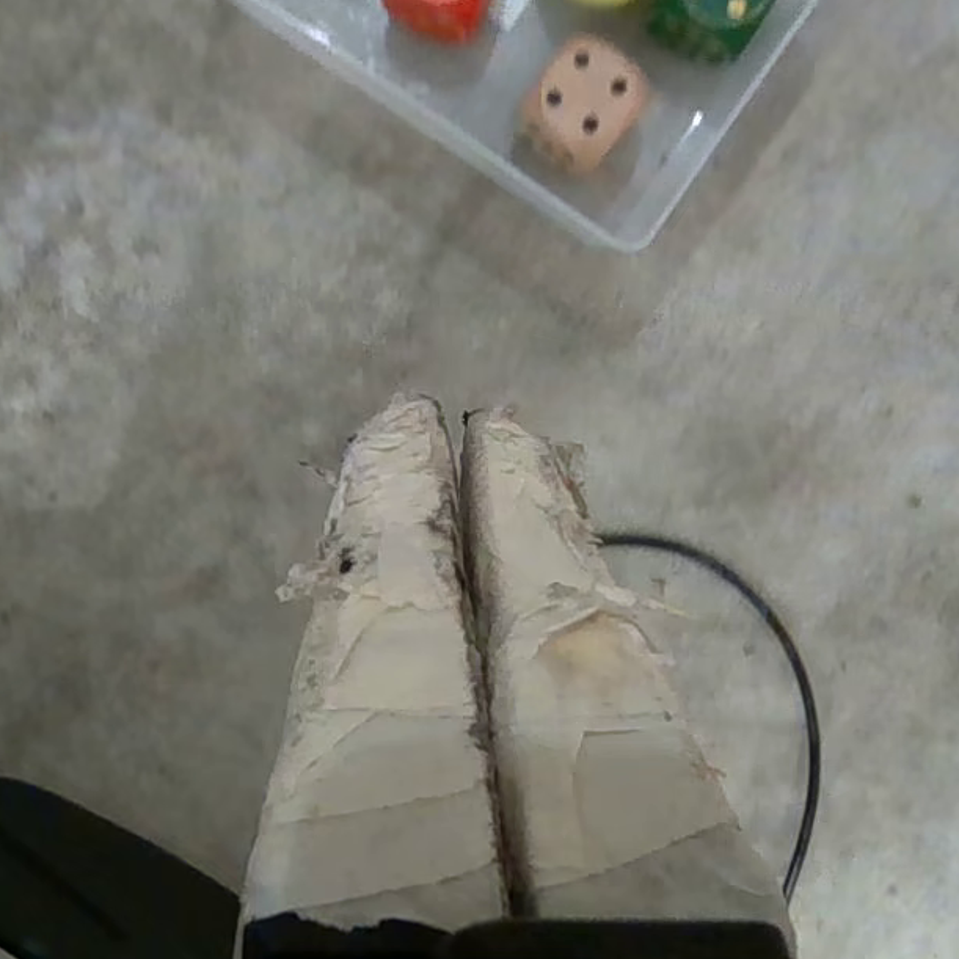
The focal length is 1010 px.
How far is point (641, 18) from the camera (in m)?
0.496
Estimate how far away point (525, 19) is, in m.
0.507
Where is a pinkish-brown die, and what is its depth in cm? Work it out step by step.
Pixel: (589, 98)
Endpoints: (543, 74), (624, 133)
Size in pixels = √((624 − 543)² + (133 − 74)²) = 100 px
True size ≈ 4.6 cm
Depth = focal length × true size ÷ size in pixels = 1010 × 4.6 ÷ 100 = 46.5 cm
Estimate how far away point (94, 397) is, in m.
0.546
